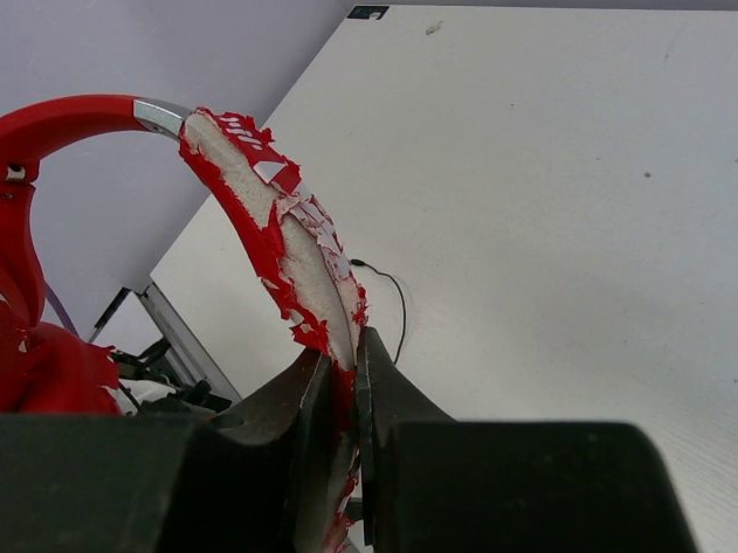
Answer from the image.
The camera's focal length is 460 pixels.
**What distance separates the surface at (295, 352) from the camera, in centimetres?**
It's 61.5 cm away.

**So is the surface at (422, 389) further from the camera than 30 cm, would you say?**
yep

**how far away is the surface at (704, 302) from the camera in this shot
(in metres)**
Depth: 0.392 m.

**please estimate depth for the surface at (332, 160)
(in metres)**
Roughly 0.760 m.

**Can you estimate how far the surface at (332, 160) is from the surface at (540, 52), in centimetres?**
Around 34.4 cm, point to point.

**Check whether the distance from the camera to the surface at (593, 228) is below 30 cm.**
nope

